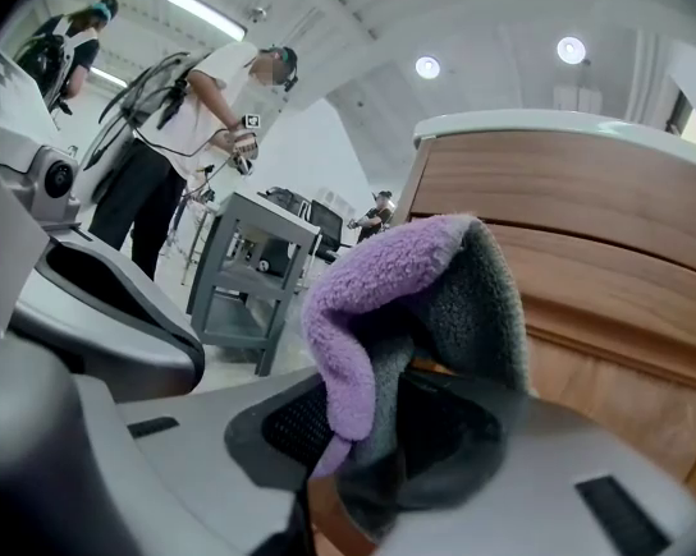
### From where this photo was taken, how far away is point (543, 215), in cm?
6.6 cm

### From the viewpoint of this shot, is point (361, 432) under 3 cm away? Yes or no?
no

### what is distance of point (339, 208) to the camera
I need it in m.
4.021 m

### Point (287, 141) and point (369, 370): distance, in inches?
143.8 in

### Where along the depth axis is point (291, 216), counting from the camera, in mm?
793 mm

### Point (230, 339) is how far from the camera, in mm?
766 mm

